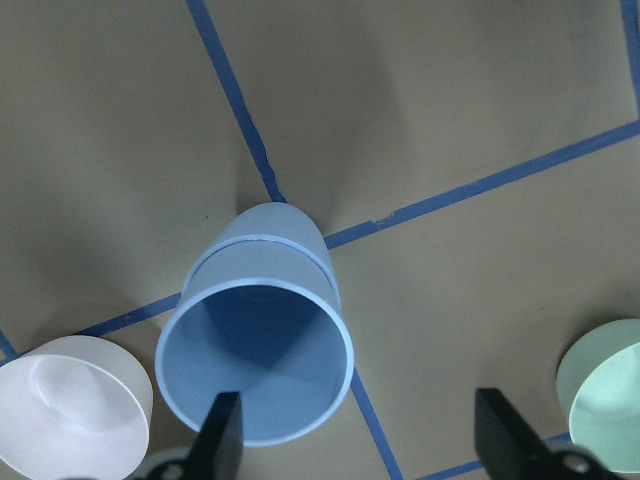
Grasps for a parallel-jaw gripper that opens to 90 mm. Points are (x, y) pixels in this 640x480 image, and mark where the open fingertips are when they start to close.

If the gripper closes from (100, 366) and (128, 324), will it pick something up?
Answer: Yes

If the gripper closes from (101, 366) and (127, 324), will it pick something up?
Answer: Yes

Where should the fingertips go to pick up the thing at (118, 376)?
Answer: [[74, 303], [89, 368]]

